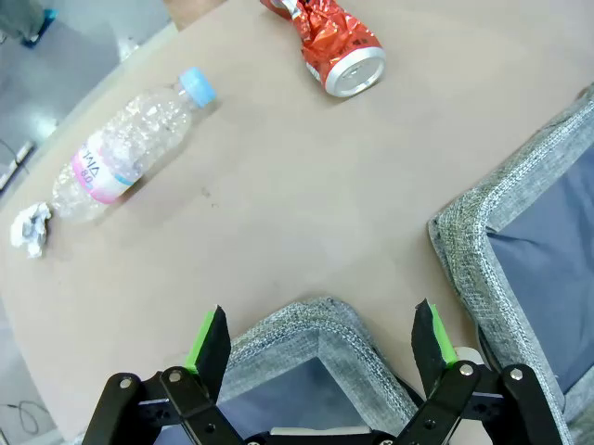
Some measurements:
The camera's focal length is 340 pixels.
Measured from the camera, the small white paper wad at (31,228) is 10.7in away.
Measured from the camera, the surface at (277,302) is 9.6in away.
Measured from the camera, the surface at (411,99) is 9.6in away.
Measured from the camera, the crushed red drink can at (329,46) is 8.5in away.
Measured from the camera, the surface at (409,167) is 9.4in away.
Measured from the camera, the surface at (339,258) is 9.5in away.
